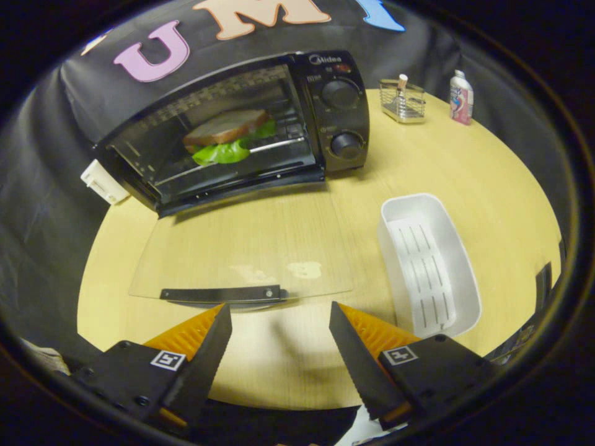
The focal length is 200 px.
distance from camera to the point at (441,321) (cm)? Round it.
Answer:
15
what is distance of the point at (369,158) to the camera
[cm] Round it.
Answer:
30
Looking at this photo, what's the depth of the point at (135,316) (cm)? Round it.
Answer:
20
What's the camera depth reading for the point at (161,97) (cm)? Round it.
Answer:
13
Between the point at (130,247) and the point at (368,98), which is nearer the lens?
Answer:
point at (130,247)
